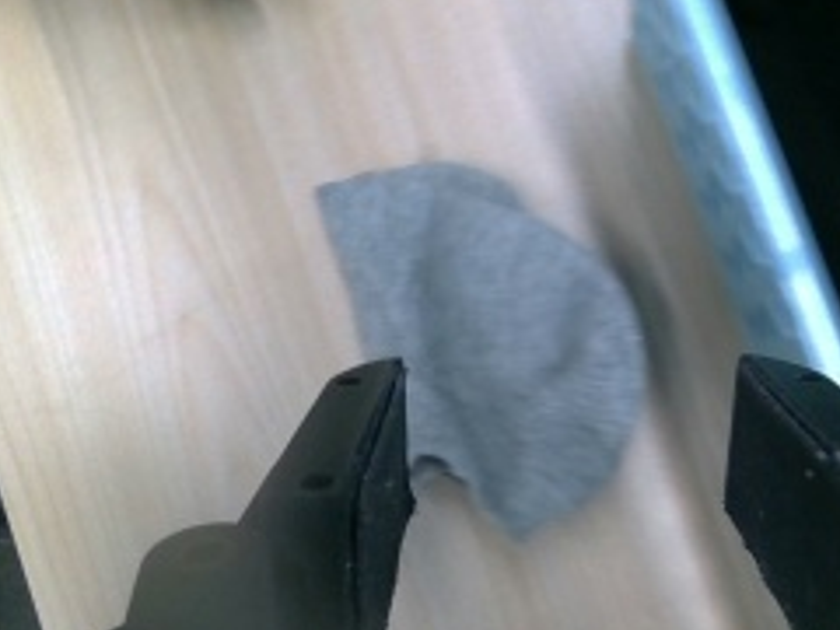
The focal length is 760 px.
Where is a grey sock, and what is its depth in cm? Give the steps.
Pixel: (491, 302)
Opposite edges: (444, 165), (560, 513)
Size in the image = √((560 - 444)² + (513 - 165)²) = 367 px
Physical size ≈ 9.0 cm
Distance from the camera = focal length · physical size / size in the image = 760 · 9.0 / 367 = 18.6 cm
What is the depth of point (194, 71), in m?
0.22
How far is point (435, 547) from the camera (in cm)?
20.6
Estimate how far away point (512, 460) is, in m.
0.18
